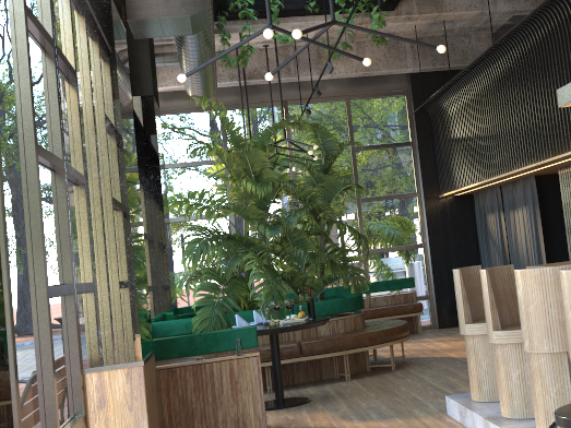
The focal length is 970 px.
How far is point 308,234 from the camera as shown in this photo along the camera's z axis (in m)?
11.3

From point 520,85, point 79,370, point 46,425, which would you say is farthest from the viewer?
point 520,85

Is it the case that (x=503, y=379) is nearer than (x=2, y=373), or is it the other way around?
(x=2, y=373)

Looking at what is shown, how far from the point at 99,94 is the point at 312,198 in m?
5.02

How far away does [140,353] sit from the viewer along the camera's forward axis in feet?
22.2

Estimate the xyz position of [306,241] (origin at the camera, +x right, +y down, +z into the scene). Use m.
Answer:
(0.25, 0.32, 11.28)

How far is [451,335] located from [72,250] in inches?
313

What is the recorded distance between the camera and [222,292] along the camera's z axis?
10815 mm

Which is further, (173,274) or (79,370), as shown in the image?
(173,274)

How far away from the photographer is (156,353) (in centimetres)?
778

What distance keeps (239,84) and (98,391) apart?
800cm

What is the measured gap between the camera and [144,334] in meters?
7.10

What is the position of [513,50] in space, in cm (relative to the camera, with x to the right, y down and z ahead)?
(251, -181, 1048)

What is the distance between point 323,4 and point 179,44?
4.84ft

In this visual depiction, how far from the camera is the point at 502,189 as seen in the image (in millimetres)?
13268

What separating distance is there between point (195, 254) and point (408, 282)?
512 cm

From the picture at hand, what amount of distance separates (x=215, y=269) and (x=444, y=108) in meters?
4.90

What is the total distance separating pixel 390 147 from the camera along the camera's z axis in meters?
15.3

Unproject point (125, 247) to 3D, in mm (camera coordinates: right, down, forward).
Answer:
(-1052, 215, 6787)

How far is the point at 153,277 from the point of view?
35.3 ft

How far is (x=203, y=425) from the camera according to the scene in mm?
7746

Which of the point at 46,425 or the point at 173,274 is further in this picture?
the point at 173,274

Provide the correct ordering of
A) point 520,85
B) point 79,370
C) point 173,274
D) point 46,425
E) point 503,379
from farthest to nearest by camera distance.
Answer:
point 173,274 → point 520,85 → point 79,370 → point 503,379 → point 46,425
